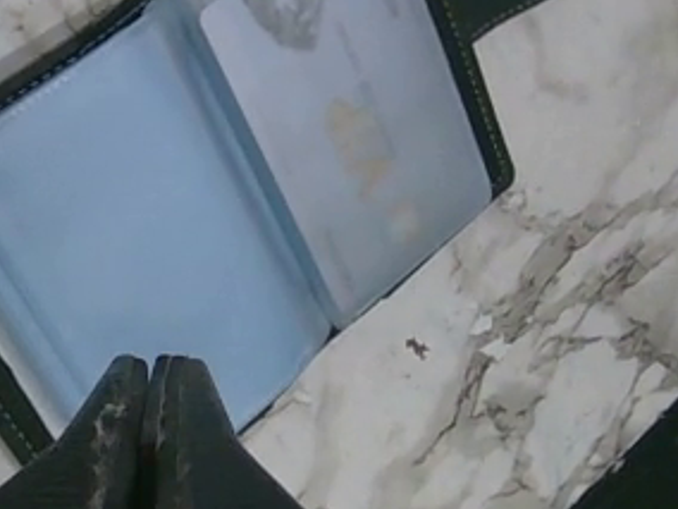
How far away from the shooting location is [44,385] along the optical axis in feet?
0.71

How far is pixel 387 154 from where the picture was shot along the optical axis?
10.34 inches

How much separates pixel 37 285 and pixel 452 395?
0.471 feet

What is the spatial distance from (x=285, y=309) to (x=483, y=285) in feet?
0.26

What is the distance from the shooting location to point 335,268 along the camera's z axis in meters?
0.26

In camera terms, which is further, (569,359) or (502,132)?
(569,359)

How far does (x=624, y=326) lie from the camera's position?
1.178 ft

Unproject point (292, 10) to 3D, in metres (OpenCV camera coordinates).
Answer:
(-0.011, -0.056, 0.237)

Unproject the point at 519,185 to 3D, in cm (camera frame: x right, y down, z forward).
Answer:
(5.2, -2.0, 31.4)

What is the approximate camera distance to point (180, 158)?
0.737 feet

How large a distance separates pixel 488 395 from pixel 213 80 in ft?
0.47

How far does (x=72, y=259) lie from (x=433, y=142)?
104mm

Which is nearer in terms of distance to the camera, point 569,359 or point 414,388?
point 414,388

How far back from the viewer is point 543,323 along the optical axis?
1.090 ft

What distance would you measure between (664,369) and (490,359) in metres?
0.09

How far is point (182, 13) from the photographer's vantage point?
22.1cm

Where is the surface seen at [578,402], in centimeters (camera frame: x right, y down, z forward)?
(7.7, 4.8, 35.0)

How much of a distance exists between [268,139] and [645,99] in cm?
15.8

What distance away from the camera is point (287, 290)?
25.1cm

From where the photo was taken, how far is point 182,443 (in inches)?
4.15
